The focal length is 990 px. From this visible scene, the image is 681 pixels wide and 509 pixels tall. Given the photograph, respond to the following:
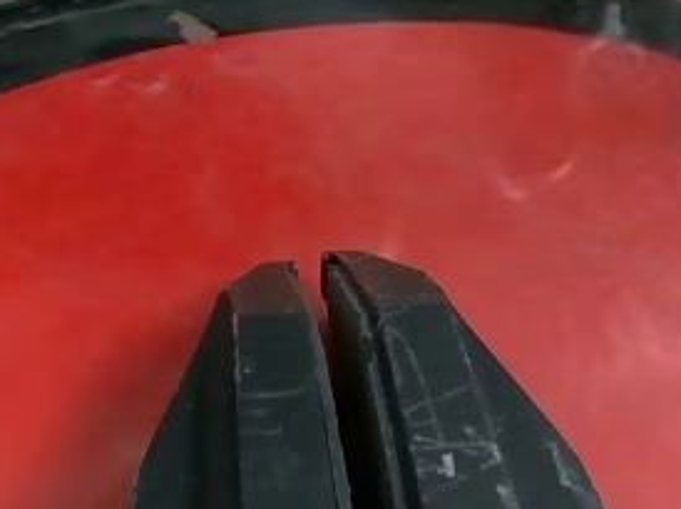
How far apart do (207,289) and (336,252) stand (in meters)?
0.02

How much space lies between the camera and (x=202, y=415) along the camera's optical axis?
7.7 cm

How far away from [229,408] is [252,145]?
5.4 centimetres

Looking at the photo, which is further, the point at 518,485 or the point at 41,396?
the point at 41,396

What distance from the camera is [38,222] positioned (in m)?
0.11

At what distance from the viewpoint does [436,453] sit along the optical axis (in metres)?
0.07

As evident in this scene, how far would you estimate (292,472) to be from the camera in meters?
0.07

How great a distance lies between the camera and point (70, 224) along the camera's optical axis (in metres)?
0.11

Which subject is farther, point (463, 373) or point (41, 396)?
point (41, 396)

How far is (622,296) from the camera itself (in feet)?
0.38

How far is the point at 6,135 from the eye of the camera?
0.12 m

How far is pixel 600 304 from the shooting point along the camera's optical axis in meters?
0.12

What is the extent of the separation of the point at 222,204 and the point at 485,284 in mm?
32

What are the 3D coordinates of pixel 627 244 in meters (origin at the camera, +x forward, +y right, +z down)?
(0.121, 0.033, -0.001)

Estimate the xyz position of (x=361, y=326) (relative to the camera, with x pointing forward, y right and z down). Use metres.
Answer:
(0.085, 0.002, 0.006)

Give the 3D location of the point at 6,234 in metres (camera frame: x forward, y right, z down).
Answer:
(0.111, -0.039, -0.002)

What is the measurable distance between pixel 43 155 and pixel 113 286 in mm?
21

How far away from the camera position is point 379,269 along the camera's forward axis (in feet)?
0.33

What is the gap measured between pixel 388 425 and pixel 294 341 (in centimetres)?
1.3
